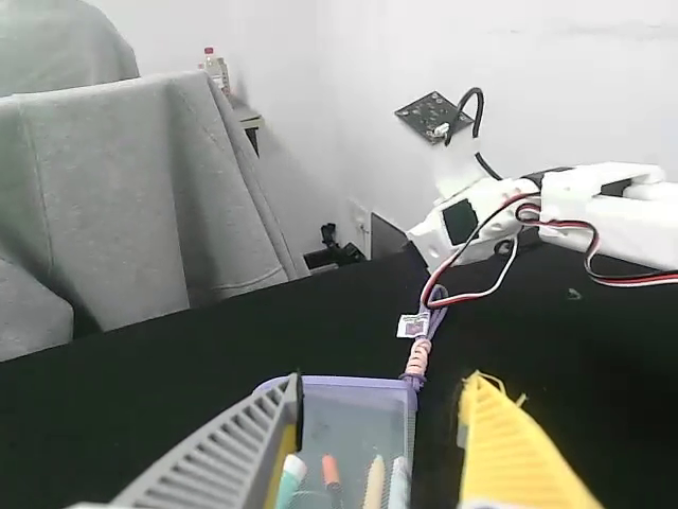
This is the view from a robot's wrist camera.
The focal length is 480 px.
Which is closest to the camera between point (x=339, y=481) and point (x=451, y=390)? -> Point (x=339, y=481)
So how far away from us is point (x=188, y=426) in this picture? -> ~38.1 cm
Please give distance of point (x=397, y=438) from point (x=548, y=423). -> ~11.0 cm
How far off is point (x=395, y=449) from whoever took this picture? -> ~35.3 cm
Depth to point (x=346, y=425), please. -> ~37.4 cm
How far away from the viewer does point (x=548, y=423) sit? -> ~35.3 cm
